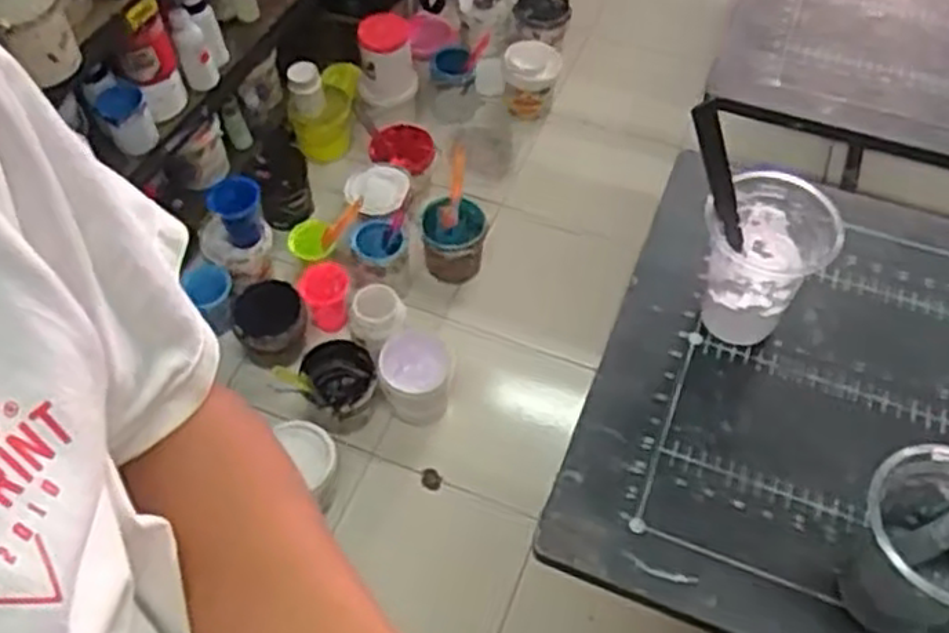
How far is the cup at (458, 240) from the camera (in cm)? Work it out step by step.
Opposite edges: (446, 197), (446, 283)
Physical size ≈ 16.3 cm
Size in pixels = 283 − 197 = 86 px
Focal length ≈ 910 px
Distance from the camera = focal length × physical size ÷ size in pixels = 910 × 16.3 ÷ 86 = 172.5 cm
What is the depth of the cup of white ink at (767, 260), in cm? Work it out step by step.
Opposite edges: (754, 170), (754, 345)
Physical size ≈ 12.9 cm
Size in pixels = 345 − 170 = 175 px
Distance from the camera = focal length × physical size ÷ size in pixels = 910 × 12.9 ÷ 175 = 67.1 cm
